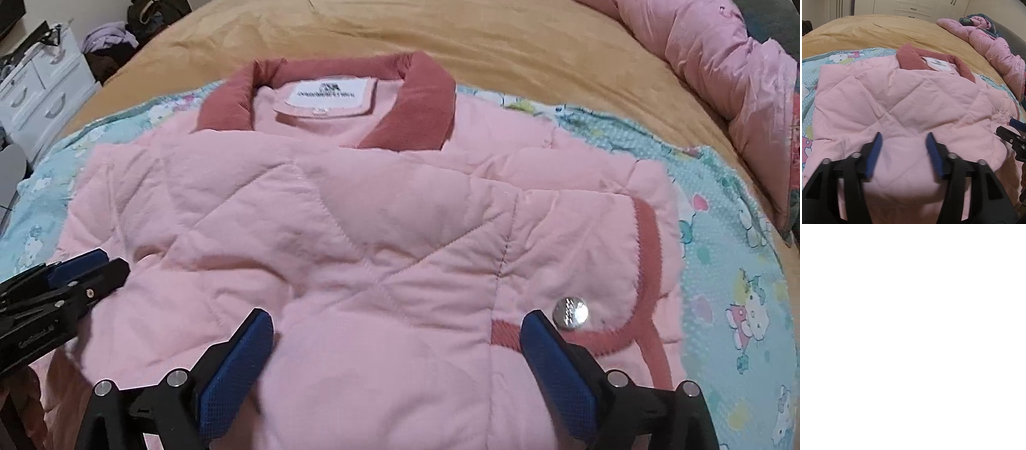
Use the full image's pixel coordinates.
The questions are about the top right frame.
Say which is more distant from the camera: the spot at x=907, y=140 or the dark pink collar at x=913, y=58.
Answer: The dark pink collar at x=913, y=58.
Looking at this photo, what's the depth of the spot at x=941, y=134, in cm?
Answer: Approximately 11.2 centimeters.
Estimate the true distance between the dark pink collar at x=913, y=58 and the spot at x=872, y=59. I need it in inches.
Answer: Approximately 3.4 inches.
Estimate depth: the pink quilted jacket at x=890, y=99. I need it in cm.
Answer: Approximately 11.9 centimeters.
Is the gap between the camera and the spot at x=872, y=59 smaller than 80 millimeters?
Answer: No.
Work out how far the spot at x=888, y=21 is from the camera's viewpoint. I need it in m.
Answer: Approximately 0.589 meters.
